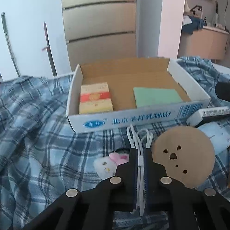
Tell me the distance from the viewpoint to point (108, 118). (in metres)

0.206 m

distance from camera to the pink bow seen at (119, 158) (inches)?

6.4 in

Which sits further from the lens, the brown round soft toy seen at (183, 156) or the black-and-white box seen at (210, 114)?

the black-and-white box

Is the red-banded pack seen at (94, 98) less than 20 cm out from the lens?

nope

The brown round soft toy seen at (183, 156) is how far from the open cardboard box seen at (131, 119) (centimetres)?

9.6 cm

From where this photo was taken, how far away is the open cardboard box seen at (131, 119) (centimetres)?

21.5 cm

